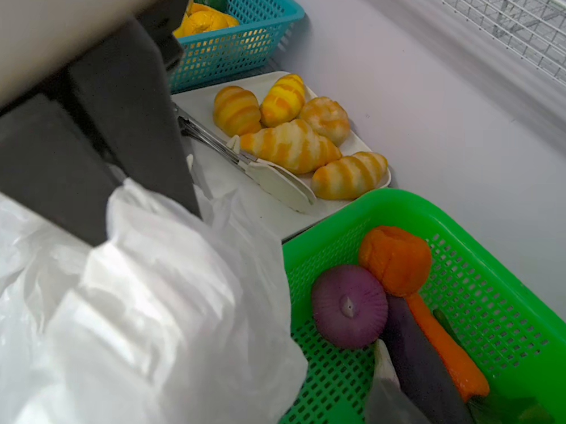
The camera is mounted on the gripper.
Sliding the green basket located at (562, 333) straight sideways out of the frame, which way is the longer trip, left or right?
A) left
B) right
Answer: A
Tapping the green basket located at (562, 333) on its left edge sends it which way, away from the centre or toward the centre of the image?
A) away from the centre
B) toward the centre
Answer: A
